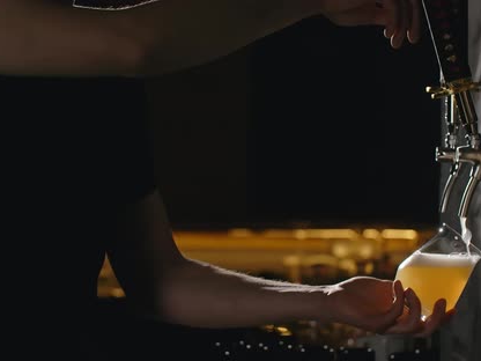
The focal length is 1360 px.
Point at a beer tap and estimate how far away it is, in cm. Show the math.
Location: (449, 149)
Edge pixels: (444, 211), (451, 96)
Span in the image = √((451 − 444)² + (211 − 96)²) = 115 px
Actual span ≈ 17.2 cm
Distance = focal length × actual span / span in the image = 1360 × 17.2 / 115 = 203.4 cm
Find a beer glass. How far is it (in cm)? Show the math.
Location: (439, 269)
Edge pixels: (417, 295), (464, 241)
Span in the image = √((464 − 417)² + (295 − 241)²) = 72 px
Actual span ≈ 9.8 cm
Distance = focal length × actual span / span in the image = 1360 × 9.8 / 72 = 185.1 cm
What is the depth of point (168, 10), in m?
1.658
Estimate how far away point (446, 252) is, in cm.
189.3
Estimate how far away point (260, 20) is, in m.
1.699
